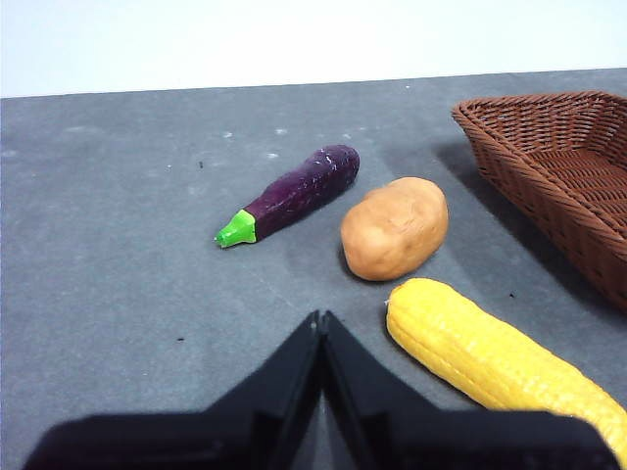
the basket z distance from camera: 45.9 centimeters
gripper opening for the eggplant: 3.9 centimeters
